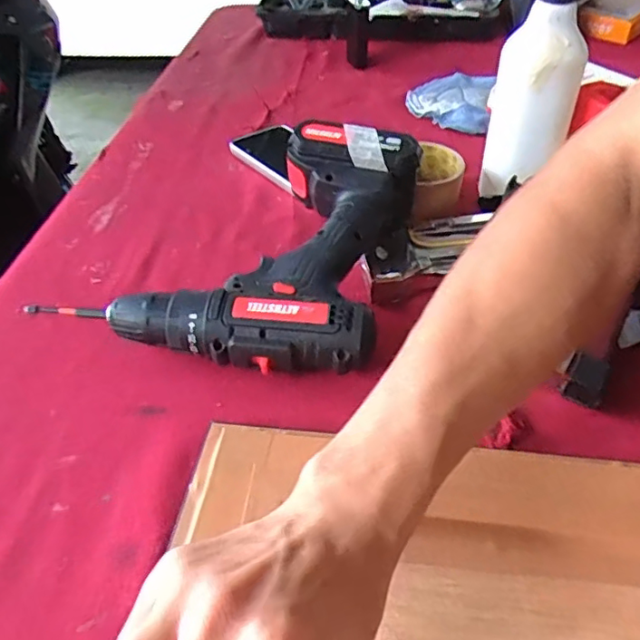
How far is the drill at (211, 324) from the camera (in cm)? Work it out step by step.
Opposite edges: (24, 309), (371, 309)
Actual span ≈ 26.5 cm
Apparent span = 371 − 24 = 347 px
Focal length ≈ 590 px
Distance = focal length × actual span ÷ apparent span = 590 × 26.5 ÷ 347 = 45.1 cm
